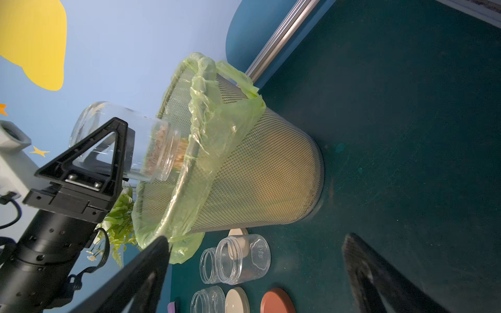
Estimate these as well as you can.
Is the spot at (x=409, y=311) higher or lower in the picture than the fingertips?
lower
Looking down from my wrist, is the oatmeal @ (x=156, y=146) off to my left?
yes
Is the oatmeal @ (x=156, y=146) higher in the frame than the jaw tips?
yes
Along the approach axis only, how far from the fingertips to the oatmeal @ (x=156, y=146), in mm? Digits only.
138
